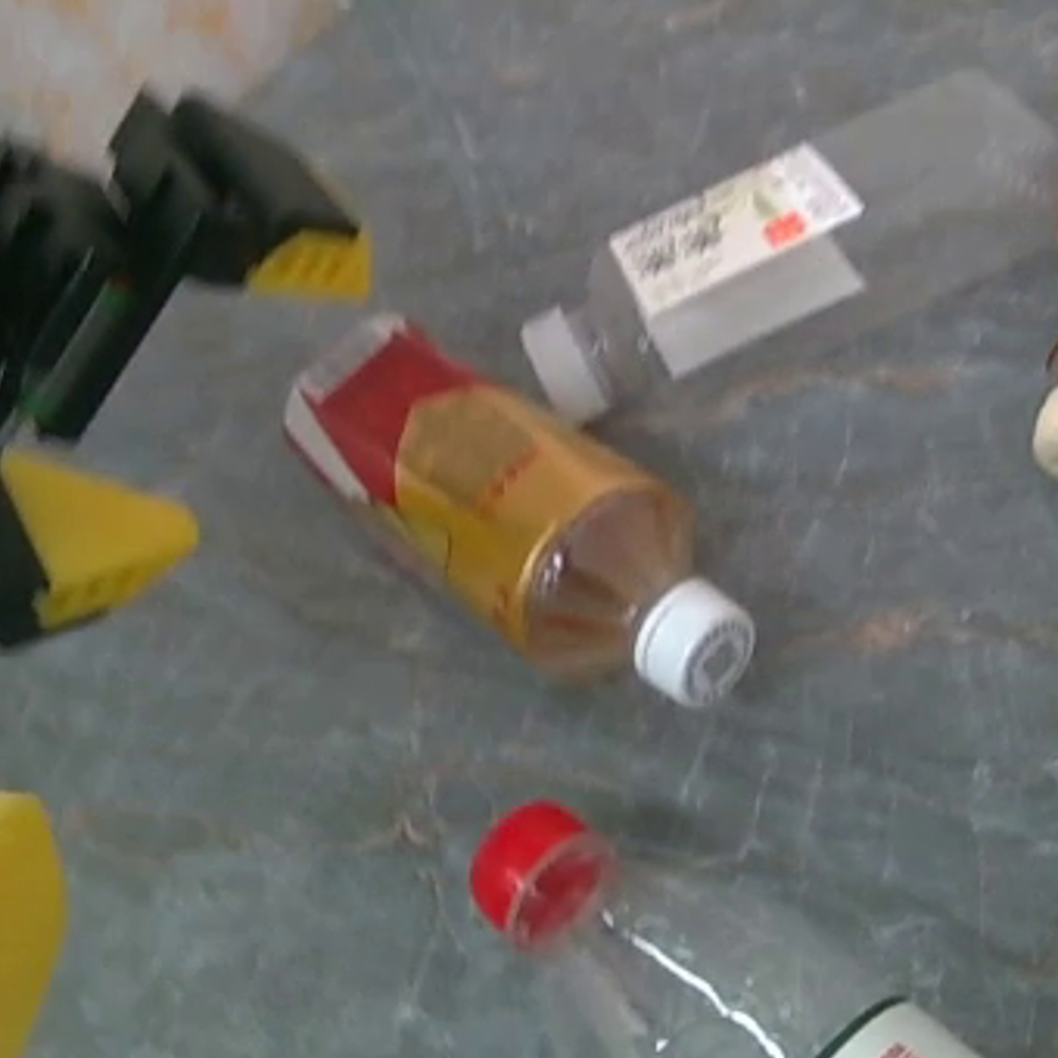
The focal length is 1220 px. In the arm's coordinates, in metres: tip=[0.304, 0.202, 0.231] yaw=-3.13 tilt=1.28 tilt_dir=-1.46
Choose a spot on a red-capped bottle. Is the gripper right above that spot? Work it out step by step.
Red-capped bottle: pixel (555, 869)
Going straight down, the gripper lands: below the image
Error right in the image ≈ -0.080 m
Error up in the image ≈ 0.088 m
Image right, in the arm's axes = (cos(yaw), sin(yaw)) = (cos(-3.13), sin(-3.13)) = (-1.000, -0.012)
Image up, in the arm's axes = (-sin(yaw), cos(yaw)) = (0.012, -1.000)
Move = error right × image right + error up × image up = -0.080 × (-1.000, -0.012) + 0.088 × (0.012, -1.000) = (0.081, -0.087) m
Target = tip + move = (0.304, 0.202) + (0.081, -0.087) = (0.385, 0.115) m
Distance to move = √(0.081² + (-0.087)²) = 0.119 m
Lined up (within 0.02 m)? 0.119 ≥ 0.02, so no
